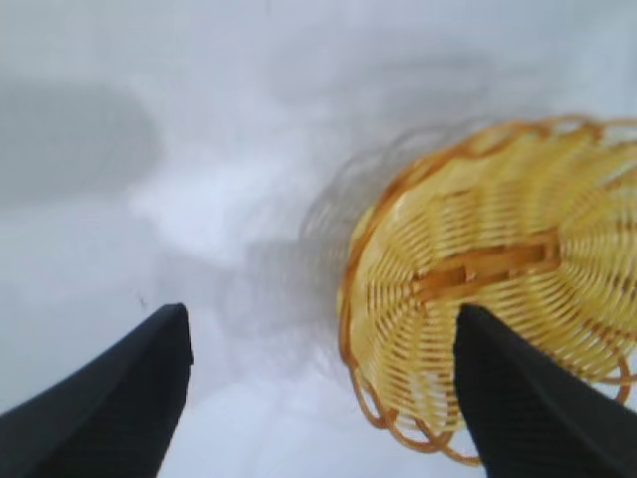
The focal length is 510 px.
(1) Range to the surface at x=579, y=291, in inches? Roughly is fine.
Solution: 9 inches.
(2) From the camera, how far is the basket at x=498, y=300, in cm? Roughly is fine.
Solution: The depth is 22 centimetres.
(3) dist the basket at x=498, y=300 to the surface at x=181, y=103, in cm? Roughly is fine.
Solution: About 15 centimetres apart.
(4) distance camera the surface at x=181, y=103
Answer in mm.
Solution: Maybe 191 millimetres.
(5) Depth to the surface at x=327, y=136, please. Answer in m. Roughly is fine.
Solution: Roughly 0.21 metres from the viewpoint.
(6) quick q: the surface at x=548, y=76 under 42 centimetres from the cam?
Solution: Yep.
